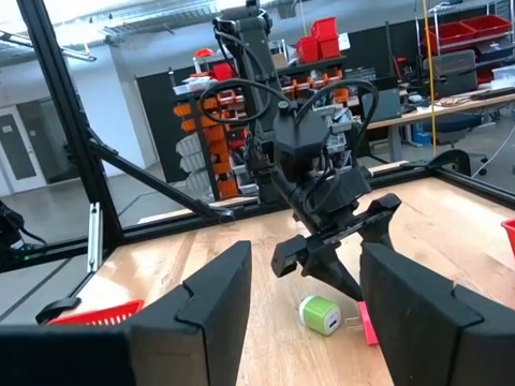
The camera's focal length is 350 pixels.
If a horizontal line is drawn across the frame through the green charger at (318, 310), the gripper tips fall above it.
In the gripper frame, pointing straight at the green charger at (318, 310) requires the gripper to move down.
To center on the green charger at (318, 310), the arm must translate right.
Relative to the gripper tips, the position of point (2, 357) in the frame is lower.
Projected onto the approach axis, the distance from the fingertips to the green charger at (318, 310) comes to 0.20 m.
